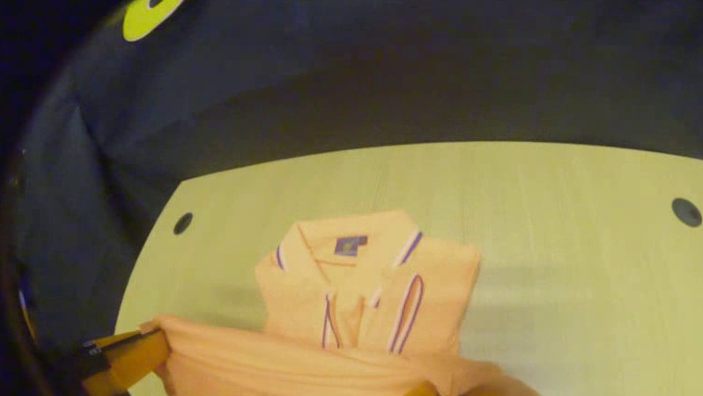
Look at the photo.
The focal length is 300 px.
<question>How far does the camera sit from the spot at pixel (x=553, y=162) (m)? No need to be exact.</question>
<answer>That's 0.36 m.</answer>
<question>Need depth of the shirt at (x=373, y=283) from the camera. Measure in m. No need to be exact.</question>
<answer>I'd estimate 0.30 m.</answer>
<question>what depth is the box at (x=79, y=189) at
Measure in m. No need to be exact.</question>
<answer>The camera can't see the box from here.</answer>
